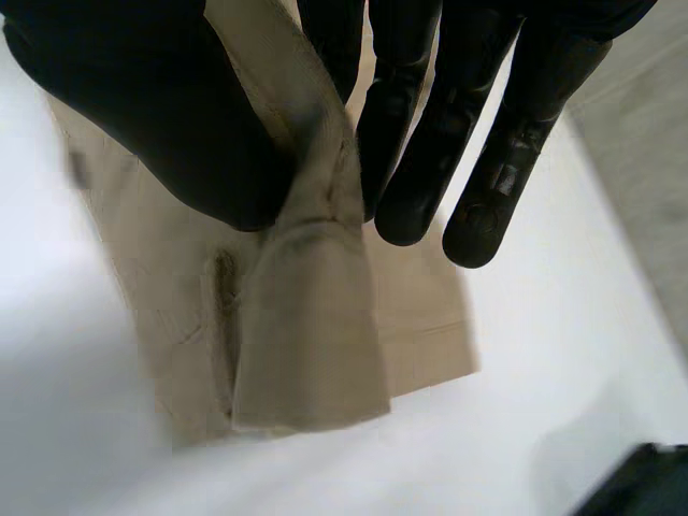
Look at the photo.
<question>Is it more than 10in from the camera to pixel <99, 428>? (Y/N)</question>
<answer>N</answer>
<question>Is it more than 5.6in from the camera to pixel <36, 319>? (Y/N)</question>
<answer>Y</answer>
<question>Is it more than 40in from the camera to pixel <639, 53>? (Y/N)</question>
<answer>N</answer>
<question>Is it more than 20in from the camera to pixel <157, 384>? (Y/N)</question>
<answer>N</answer>
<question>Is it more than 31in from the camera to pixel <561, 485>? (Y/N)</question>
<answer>N</answer>
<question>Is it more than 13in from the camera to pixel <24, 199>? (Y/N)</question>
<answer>N</answer>
